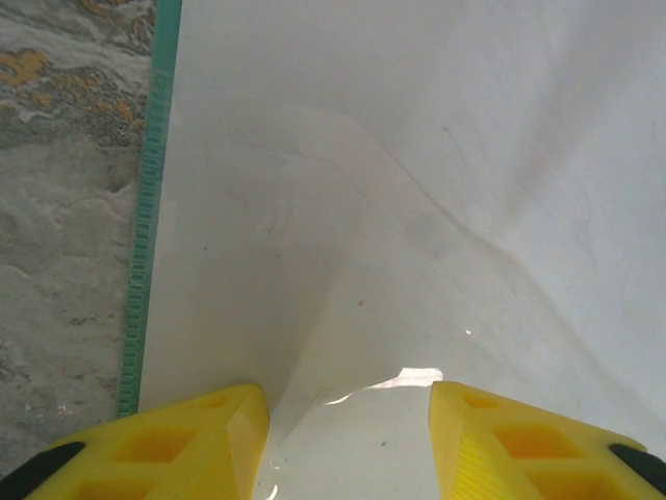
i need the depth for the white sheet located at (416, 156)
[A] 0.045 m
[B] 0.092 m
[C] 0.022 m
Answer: [B]
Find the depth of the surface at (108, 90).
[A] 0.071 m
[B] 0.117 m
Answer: [A]
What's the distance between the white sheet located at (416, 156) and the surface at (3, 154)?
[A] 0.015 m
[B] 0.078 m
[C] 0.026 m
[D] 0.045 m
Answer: [B]
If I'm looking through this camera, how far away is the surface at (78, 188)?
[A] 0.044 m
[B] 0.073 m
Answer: [B]
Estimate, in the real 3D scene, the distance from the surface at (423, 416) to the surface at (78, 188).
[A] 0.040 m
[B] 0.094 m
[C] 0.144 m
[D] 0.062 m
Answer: [B]
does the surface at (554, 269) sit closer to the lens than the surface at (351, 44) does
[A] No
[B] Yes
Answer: [A]
